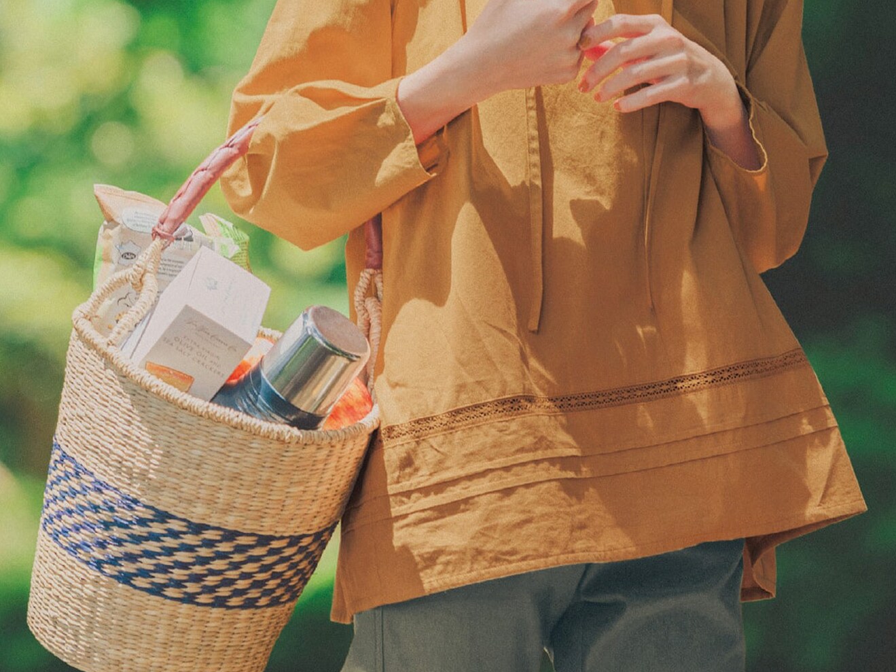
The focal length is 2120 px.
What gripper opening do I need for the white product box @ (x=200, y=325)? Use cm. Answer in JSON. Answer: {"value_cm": 8.8}
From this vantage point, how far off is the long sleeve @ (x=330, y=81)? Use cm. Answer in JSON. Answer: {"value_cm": 196.0}
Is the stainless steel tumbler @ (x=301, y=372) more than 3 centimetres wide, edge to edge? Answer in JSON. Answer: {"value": true}
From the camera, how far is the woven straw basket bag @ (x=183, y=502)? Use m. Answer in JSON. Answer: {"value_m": 1.819}
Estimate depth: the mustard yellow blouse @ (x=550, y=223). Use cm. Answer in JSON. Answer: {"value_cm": 195.2}
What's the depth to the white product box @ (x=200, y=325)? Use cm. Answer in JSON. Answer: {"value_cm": 181.8}
